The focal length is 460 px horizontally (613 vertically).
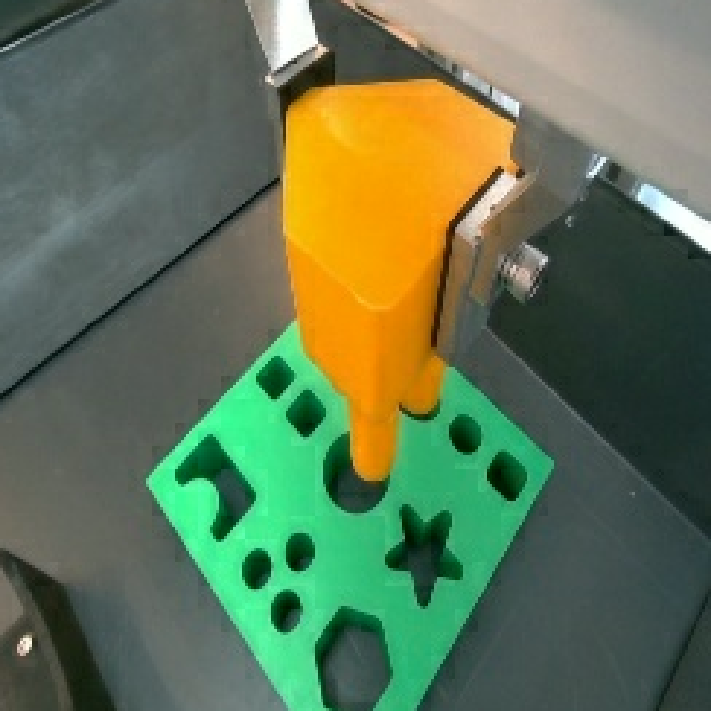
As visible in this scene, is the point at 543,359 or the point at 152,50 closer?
the point at 543,359

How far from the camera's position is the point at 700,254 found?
30.3cm

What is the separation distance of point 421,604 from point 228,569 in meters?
0.15

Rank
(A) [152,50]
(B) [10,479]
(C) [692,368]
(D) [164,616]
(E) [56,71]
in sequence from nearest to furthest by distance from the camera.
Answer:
1. (C) [692,368]
2. (D) [164,616]
3. (B) [10,479]
4. (E) [56,71]
5. (A) [152,50]

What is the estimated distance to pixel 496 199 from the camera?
113 mm

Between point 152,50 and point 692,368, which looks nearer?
point 692,368

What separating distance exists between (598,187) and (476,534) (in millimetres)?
212

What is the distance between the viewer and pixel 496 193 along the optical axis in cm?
11.5

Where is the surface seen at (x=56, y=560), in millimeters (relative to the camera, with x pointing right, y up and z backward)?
(-252, -130, -380)

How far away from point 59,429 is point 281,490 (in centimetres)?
24.3

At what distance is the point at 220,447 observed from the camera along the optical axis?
0.38m

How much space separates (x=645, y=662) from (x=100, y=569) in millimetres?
435

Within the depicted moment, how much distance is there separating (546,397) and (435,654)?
223 mm

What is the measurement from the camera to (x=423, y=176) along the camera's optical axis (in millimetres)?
121

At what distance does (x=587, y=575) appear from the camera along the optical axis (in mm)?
368

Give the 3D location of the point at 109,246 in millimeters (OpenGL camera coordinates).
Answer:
(-266, 89, -486)

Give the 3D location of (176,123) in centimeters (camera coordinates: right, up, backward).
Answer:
(-20.5, 19.9, -51.6)

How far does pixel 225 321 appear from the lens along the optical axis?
483 millimetres

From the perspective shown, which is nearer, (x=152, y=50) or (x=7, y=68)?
(x=7, y=68)

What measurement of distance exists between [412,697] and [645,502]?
0.25 meters

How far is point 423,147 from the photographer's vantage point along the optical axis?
127mm

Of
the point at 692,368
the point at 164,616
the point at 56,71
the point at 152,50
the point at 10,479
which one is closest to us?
the point at 692,368

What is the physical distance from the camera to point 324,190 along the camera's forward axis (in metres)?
0.12
